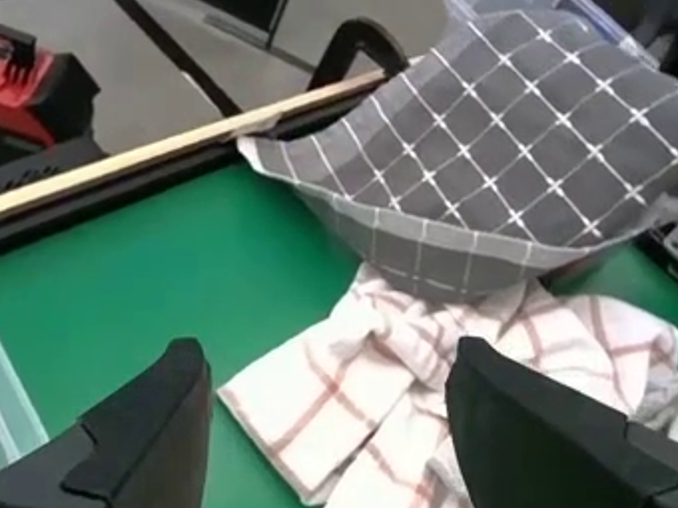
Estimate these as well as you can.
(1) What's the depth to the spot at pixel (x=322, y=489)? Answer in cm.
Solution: 37.9cm
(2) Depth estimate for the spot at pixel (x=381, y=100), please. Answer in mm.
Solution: 548mm
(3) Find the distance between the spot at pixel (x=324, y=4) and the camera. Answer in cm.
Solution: 251.2cm
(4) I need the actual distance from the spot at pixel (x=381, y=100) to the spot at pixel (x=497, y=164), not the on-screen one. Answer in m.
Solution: 0.112m
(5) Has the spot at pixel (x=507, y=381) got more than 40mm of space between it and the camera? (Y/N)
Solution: Y
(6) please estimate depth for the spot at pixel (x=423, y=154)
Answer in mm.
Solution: 528mm
